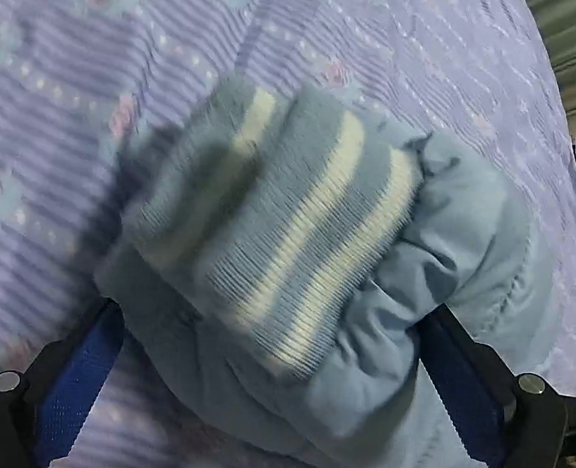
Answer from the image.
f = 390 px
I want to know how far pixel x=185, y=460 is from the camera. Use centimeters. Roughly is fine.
13 centimeters
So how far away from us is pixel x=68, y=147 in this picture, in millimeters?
127 millimeters
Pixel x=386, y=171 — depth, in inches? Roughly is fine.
4 inches
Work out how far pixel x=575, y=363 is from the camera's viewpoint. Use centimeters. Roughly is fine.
55 centimeters
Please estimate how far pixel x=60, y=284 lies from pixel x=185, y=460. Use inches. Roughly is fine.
3 inches
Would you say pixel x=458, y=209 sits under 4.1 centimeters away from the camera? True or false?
False
